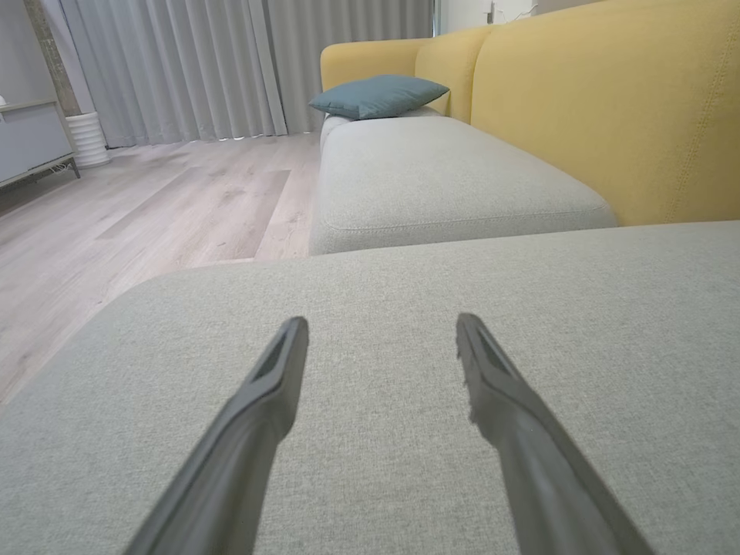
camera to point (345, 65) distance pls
262.6 centimeters.

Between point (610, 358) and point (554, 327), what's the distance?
4.6 centimeters.

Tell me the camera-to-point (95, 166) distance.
288.8 centimeters.

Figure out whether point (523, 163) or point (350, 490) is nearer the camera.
Point (350, 490).

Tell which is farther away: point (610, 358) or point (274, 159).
Point (274, 159).

